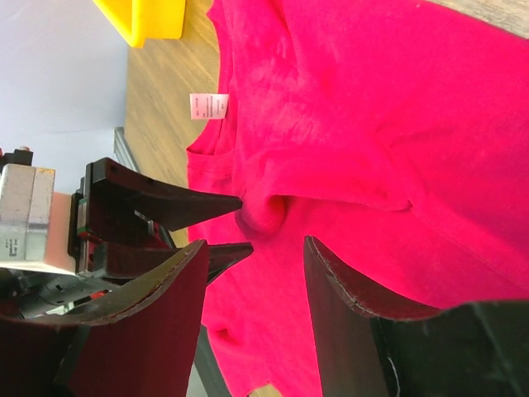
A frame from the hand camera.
I'm curious how long the small white label at (x=208, y=107) is.
(1) 6.7 centimeters
(2) 3.5 centimeters
(3) 24.4 centimeters
(4) 12.8 centimeters
=> (2)
How far from the small white label at (x=208, y=107) is the red cloth at (x=372, y=136)?
(1) 31.4 centimeters
(2) 18.0 centimeters
(3) 10.3 centimeters
=> (2)
Looking at the picture, what's the actual width of the small white label at (x=208, y=107)?
(1) 1.2 centimeters
(2) 2.3 centimeters
=> (2)
What is the depth value of the small white label at (x=208, y=107)?
(1) 32.0 centimeters
(2) 15.6 centimeters
=> (1)
